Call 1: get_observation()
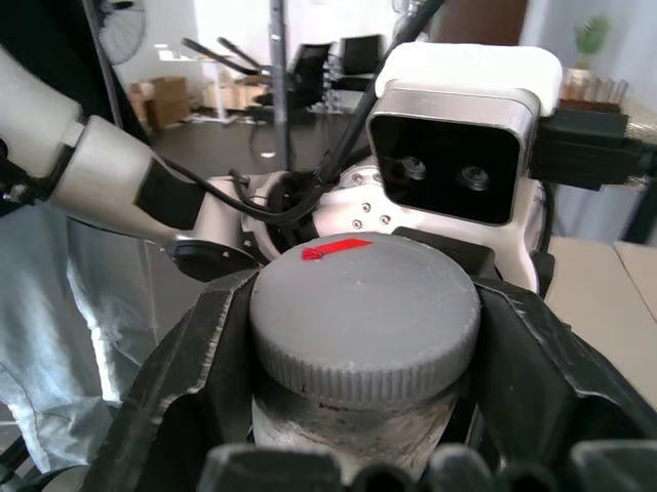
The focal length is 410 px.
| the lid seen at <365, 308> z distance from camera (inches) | 3 |
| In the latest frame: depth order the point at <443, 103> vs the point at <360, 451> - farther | point at <443, 103> |
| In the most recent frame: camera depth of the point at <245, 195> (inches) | 11 |
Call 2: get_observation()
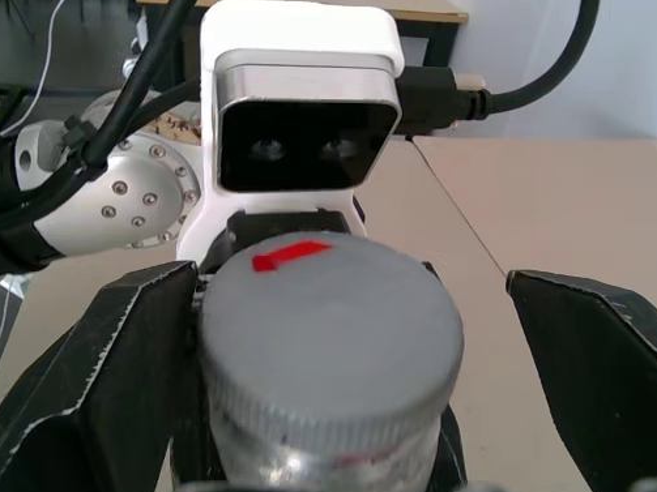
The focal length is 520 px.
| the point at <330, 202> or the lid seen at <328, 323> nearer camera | lid seen at <328, 323> |
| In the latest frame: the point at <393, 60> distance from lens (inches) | 5 |
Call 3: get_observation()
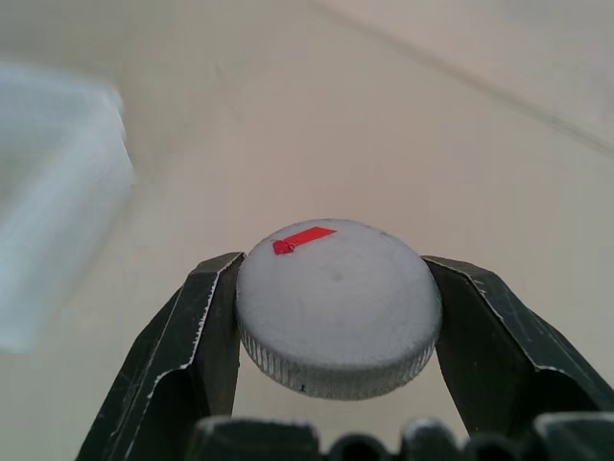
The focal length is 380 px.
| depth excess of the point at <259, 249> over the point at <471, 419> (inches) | 1 |
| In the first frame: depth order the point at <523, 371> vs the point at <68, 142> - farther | point at <68, 142> |
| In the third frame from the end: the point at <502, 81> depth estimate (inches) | 4 |
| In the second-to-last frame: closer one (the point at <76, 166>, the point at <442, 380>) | point at <442, 380> |
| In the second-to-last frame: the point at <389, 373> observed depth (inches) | 3 |
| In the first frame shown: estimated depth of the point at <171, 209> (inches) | 10 |
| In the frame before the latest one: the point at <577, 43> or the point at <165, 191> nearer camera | point at <577, 43> |
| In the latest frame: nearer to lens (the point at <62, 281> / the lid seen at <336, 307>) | lid seen at <336, 307> |
